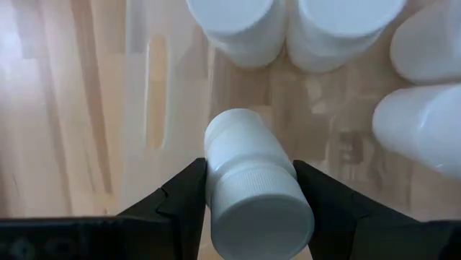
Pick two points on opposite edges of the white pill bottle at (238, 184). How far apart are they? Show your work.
Real size ~ 3.4 cm
Edge pixels: (206, 185), (298, 183)
Size in pixels = sqrt((298 - 206)**2 + (185 - 183)**2) = 92 px
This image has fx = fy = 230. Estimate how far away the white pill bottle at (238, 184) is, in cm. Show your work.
Depth = focal length * real size / size in pixels = 230 * 3.4 / 92 = 8.5 cm
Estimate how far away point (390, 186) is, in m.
0.155
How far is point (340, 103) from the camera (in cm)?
15.5
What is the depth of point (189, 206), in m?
0.072
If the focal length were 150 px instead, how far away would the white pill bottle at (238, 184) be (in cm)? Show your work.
Depth = focal length * real size / size in pixels = 150 * 3.4 / 92 = 5.5 cm
